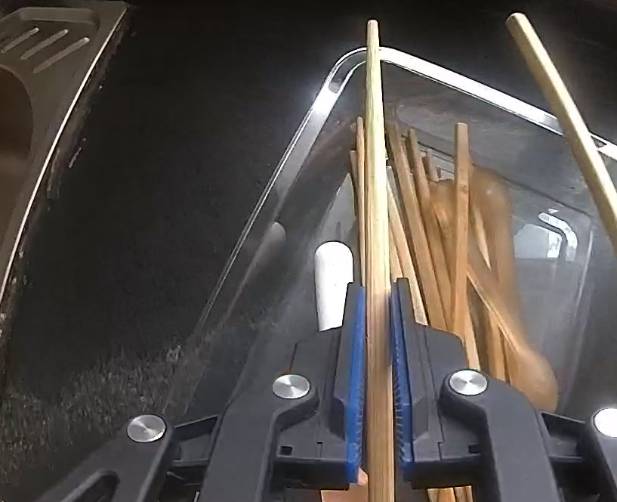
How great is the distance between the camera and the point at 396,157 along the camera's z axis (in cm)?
25.8

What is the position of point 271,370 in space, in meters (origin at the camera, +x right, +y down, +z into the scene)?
(-0.020, 0.061, 0.233)

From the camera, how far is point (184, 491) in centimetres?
7.3

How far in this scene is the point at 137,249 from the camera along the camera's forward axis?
253mm

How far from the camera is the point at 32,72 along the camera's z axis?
0.942 feet

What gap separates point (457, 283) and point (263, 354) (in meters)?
0.108

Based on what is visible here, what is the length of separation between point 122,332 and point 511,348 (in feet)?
0.686

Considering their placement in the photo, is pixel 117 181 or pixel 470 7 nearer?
pixel 117 181

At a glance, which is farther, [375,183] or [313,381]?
[375,183]

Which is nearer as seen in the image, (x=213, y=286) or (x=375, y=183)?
(x=375, y=183)

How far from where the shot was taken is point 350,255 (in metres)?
0.240

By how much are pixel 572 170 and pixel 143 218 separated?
0.843 feet

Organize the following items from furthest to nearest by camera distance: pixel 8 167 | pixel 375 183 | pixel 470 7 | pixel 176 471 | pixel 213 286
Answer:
pixel 470 7
pixel 8 167
pixel 213 286
pixel 375 183
pixel 176 471

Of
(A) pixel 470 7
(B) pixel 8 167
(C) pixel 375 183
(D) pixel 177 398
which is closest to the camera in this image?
(C) pixel 375 183

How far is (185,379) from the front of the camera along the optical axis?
230 millimetres

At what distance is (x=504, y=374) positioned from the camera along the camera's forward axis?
0.223m

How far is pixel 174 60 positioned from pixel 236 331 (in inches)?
7.35

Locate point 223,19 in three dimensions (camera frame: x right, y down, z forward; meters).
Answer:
(-0.066, -0.164, 0.301)

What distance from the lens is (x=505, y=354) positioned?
0.744 feet

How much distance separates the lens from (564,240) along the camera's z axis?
0.828 feet

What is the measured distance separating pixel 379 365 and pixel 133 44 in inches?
11.40

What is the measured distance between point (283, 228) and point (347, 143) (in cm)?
6.3

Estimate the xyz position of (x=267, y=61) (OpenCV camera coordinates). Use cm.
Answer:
(-2.9, -12.5, 29.0)
